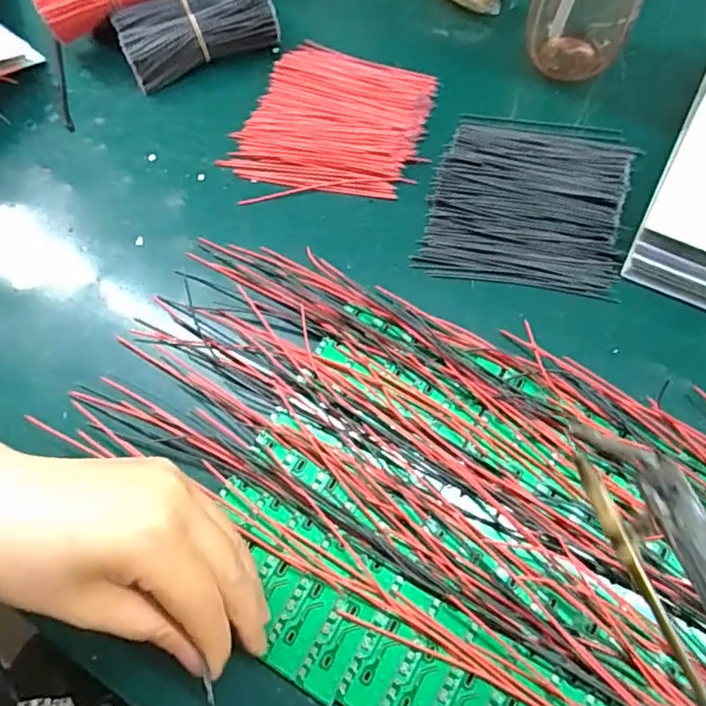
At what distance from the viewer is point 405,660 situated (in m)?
0.26

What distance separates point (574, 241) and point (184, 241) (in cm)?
25.5

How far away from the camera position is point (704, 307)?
329 millimetres

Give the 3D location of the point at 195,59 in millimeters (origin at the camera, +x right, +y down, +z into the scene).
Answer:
(-124, -231, 435)

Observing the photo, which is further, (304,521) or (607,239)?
(607,239)

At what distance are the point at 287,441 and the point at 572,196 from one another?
24.2 centimetres

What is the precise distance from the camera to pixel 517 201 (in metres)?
0.36

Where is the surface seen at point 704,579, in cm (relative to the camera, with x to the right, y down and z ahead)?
(9.7, 6.3, 15.2)

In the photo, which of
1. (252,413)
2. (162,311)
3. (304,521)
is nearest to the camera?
(304,521)

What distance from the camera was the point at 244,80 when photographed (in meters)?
0.44

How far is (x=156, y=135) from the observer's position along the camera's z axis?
16.40 inches

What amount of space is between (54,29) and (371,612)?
0.48 metres

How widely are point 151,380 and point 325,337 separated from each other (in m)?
0.11

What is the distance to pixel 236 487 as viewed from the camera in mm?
293

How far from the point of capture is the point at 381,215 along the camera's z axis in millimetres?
377

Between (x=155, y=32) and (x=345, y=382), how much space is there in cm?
31.9

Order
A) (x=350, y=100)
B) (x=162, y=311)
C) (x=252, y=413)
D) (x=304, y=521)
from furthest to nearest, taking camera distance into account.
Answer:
1. (x=350, y=100)
2. (x=162, y=311)
3. (x=252, y=413)
4. (x=304, y=521)

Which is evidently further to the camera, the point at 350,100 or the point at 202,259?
the point at 350,100

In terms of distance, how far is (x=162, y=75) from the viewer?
430 millimetres

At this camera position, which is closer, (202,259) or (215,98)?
(202,259)

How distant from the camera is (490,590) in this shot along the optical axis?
10.52 inches

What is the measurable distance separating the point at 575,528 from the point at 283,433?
6.25 inches

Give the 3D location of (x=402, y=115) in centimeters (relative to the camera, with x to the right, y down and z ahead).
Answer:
(3.6, -17.1, 39.8)
